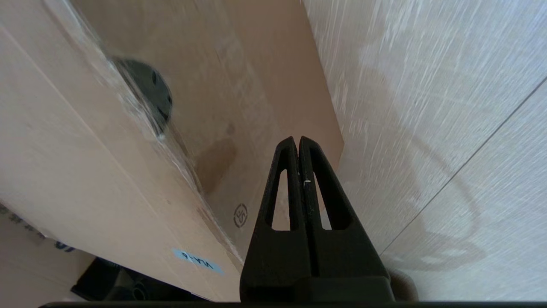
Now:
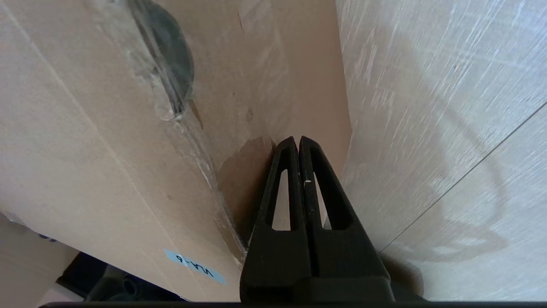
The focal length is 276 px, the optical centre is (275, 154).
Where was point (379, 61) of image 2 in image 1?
[351, 96]
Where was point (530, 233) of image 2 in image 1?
[503, 244]
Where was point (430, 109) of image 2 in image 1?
[400, 136]
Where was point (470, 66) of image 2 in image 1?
[427, 102]
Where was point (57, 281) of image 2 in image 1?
[72, 290]
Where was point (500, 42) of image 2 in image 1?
[448, 84]
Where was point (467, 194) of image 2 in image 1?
[443, 209]
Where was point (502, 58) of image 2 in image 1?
[452, 96]
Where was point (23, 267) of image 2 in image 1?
[42, 277]
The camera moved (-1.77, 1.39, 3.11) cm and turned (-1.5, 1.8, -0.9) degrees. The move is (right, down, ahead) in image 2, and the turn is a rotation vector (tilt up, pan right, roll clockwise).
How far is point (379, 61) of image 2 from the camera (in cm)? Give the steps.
Same point in image 1: (351, 96)
Lens distortion: small
With the camera's turn undone = (351, 96) rotated by (1.5, -1.8, 0.9) degrees = (343, 90)
Disparity in x = 343 - 379 = -36 px
Pixels from centre = 343 - 275 = 68 px
Depth = (focal length * move right - pixels from centre * move ahead) / disparity = (276 * (-1.77) - 68 * 3.11) / (-36) = (-488.52 - 211.48) / (-36) = -700 / (-36) = 19.4 cm
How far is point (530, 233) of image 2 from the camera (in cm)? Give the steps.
Same point in image 1: (503, 244)
Lens distortion: small
With the camera's turn undone = (503, 244) rotated by (1.5, -1.8, 0.9) degrees = (486, 237)
Disparity in x = 486 - 530 = -44 px
Pixels from centre = 486 - 275 = 211 px
Depth = (focal length * move right - pixels from centre * move ahead) / disparity = (276 * (-1.77) - 211 * 3.11) / (-44) = (-488.52 - 656.21) / (-44) = -1144.73 / (-44) = 26.0 cm
